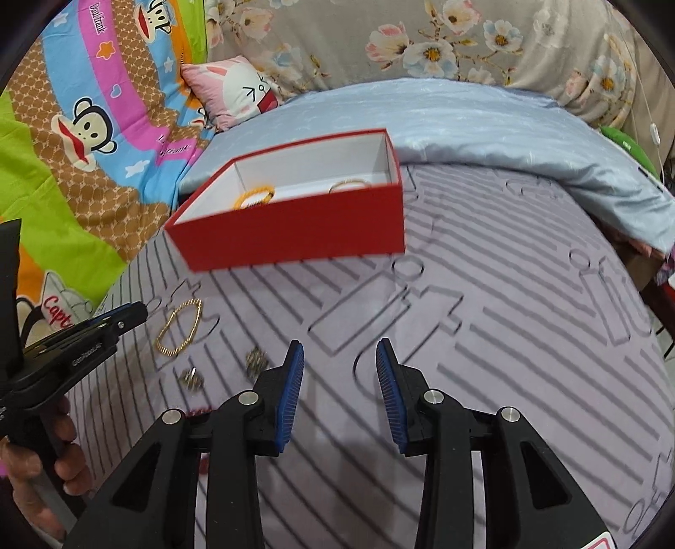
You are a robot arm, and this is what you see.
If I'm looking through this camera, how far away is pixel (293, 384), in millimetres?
About 95 mm

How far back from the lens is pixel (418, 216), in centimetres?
About 25.3 cm

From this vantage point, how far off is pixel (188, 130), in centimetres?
About 58.7 cm

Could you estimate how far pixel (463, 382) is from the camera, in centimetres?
About 13.6 cm

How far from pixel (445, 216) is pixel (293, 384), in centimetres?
About 22.4 cm

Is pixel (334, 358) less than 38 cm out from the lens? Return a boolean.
True

